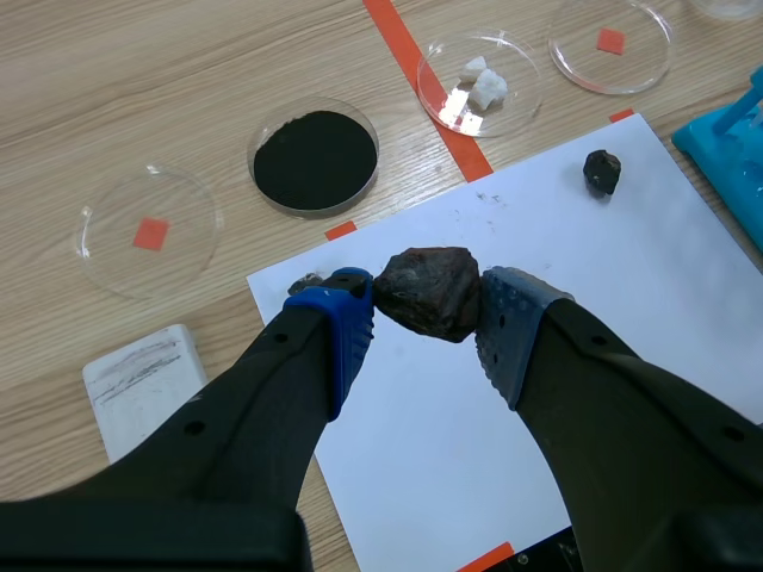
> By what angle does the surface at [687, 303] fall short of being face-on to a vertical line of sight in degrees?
0°
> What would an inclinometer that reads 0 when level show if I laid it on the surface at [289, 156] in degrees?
2°
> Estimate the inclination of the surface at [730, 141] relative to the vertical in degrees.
83°
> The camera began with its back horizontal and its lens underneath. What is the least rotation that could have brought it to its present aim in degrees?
19°
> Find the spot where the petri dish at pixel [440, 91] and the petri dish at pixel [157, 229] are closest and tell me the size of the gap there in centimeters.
16.1 cm
